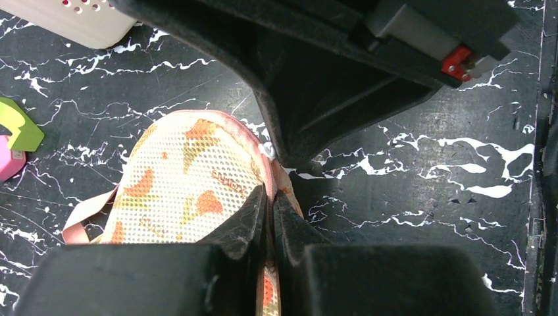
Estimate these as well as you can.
the pink block @ <14, 156> distance from fingertips: 13.2 in
distance from fingertips to the green block @ <25, 138>: 12.7 in
